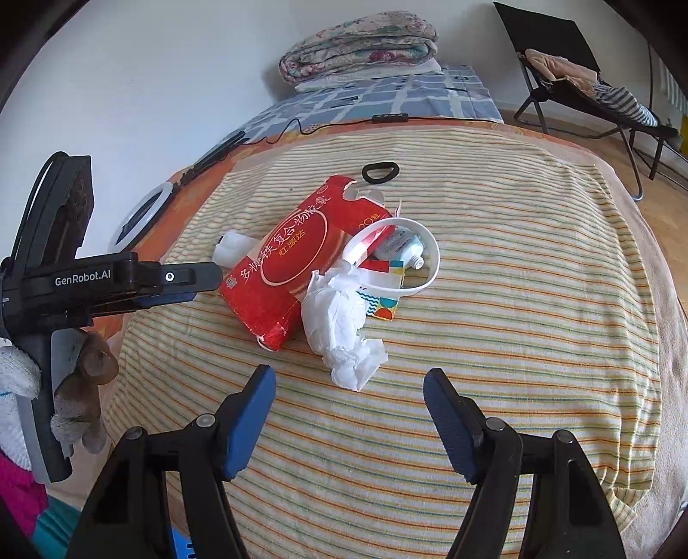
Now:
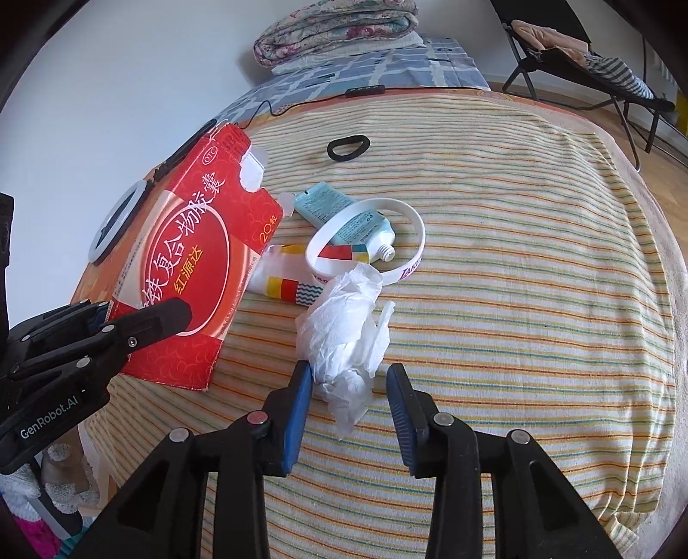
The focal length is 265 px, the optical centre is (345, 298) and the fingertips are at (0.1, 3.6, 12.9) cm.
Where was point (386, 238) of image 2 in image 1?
[416, 250]
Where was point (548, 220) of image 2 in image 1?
[546, 242]
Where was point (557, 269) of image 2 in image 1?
[553, 281]
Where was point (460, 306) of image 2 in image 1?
[473, 306]
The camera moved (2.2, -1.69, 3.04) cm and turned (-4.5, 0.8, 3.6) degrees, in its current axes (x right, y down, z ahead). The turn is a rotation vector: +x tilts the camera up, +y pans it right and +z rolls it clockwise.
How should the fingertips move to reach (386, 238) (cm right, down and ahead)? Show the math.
In image 1: (416, 250)
Lens distortion: too large to triangulate
Depth by eye ≈ 14.9 cm
Right of the camera = (x − centre x) × depth ÷ focal length = (386 − 345) × 14.9 ÷ 265 = 2.3 cm
Down from the camera = (y − centre y) × depth ÷ focal length = (238 − 298) × 14.9 ÷ 265 = -3.4 cm
From the fingertips = (right, down, depth) − fingertips = (2.3, -3.4, 14.9) − (0.1, 3.6, 12.9) = (2.2, -7.0, 2.0) cm
Is that point where the fingertips would close? no
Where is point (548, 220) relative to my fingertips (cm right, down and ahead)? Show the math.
In image 1: (546, 242)
Lens distortion: large, but it has little effect on this depth
Corrected for the turn = (546, 242) rotated by (4.5, -0.8, -3.6) degrees = (540, 208)
Disparity in y = 208 − 220 = -12 px
Pixels from centre = 208 − 298 = -90 px
Depth = (focal length × move down − pixels from centre × move ahead) ÷ disparity = (265 × (-1.69) − (-90) × 3.04) ÷ (-12) = (-447.85 − (-273.6)) ÷ (-12) = -174.25 ÷ (-12) = 14.5 cm
Right of the camera ≈ 14.7 cm
Down from the camera ≈ -5.7 cm
From the fingertips = (right, down, depth) − fingertips = (14.7, -5.7, 14.5) − (0.1, 3.6, 12.9) = (14.6, -9.3, 1.6) cm
Is that point where the fingertips would close? no
